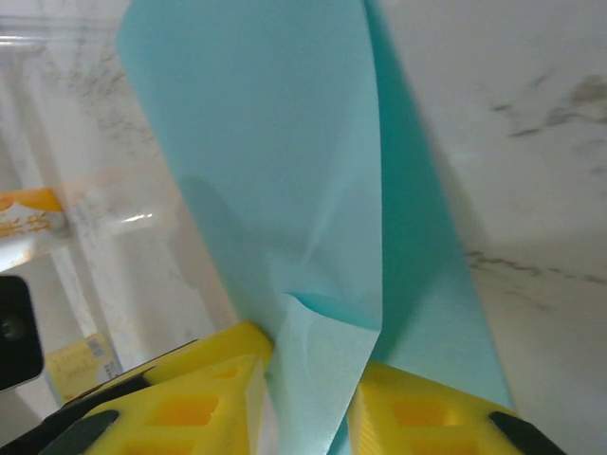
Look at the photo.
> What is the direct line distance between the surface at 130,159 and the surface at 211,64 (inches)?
4 inches
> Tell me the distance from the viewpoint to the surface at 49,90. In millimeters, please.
257 millimeters
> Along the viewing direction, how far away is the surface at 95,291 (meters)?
0.37 meters
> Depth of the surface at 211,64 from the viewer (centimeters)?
11 centimeters
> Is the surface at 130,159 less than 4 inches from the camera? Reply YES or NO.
NO
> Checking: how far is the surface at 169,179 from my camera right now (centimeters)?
16 centimeters
